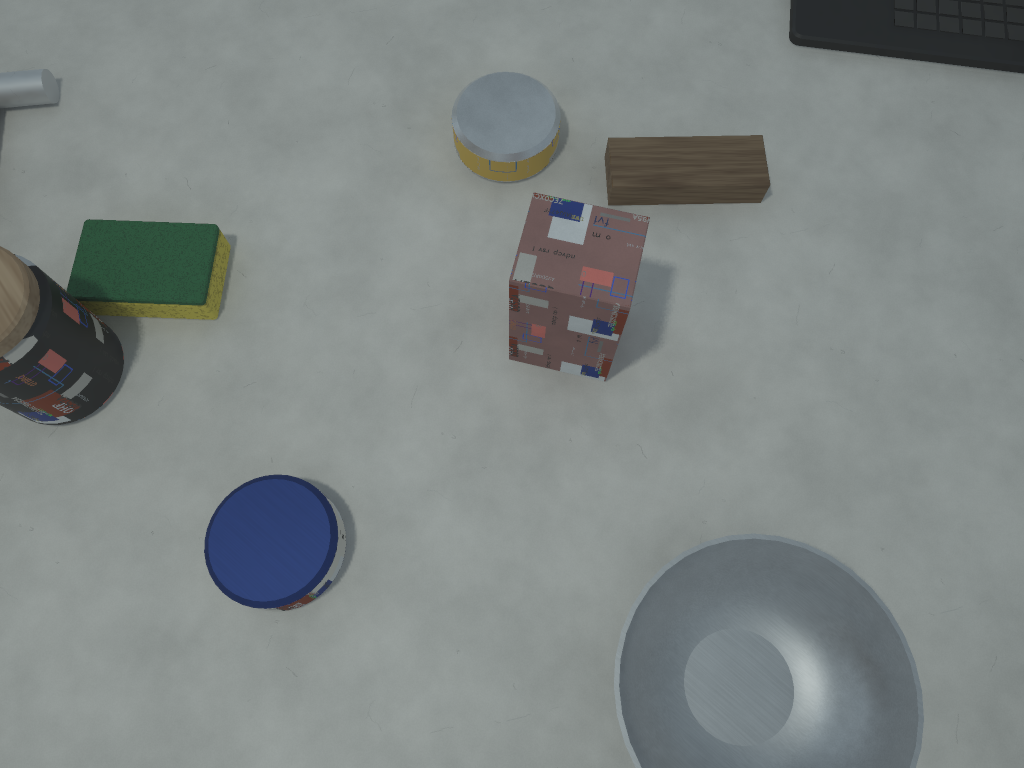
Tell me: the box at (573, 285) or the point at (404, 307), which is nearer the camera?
the box at (573, 285)
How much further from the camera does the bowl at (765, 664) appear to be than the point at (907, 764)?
0.070 meters
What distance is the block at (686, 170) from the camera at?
0.601 meters
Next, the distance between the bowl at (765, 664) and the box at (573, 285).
0.272 meters
